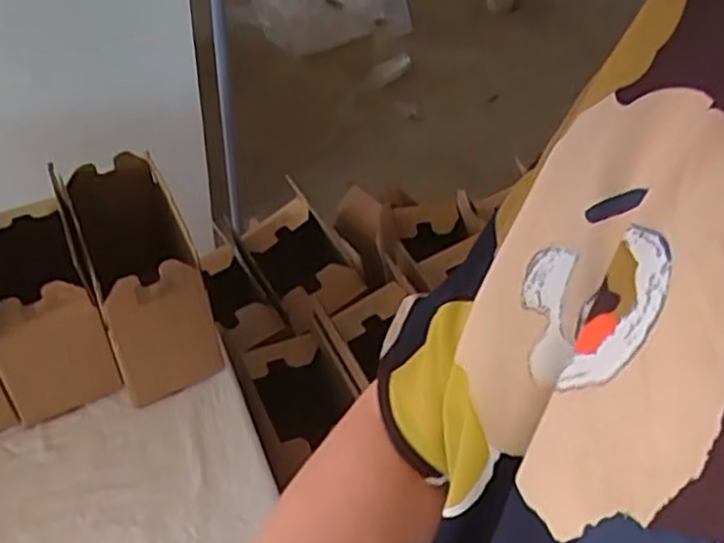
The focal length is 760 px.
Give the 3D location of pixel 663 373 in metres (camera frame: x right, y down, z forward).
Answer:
(0.086, 0.029, 0.217)

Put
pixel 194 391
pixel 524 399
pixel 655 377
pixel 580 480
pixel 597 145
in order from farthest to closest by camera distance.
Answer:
pixel 194 391 → pixel 524 399 → pixel 597 145 → pixel 580 480 → pixel 655 377

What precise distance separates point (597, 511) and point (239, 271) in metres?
0.953

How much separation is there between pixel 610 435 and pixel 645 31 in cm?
13.6

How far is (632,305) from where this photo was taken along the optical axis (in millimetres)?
235

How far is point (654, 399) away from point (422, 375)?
0.153 meters

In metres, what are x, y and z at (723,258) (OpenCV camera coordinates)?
(0.098, -0.004, 0.206)

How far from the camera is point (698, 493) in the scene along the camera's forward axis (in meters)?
0.198

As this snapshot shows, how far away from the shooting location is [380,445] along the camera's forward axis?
1.186ft

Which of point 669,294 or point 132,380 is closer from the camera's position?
point 669,294

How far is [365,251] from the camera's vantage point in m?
1.439

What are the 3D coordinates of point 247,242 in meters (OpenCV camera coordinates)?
(-0.177, -0.044, 1.173)

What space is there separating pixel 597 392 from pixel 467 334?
0.259ft

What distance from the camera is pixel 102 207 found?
0.881 meters

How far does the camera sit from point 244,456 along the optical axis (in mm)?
783

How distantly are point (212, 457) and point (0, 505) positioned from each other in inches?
8.01

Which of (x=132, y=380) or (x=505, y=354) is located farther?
(x=132, y=380)

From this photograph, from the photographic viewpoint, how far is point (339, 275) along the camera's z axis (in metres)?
1.075

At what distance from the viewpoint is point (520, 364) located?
296 millimetres

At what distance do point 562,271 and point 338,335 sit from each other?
2.156 ft

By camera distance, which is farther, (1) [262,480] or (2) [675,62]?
(1) [262,480]

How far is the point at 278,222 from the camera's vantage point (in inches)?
45.64

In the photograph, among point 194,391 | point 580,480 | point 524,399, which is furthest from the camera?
point 194,391
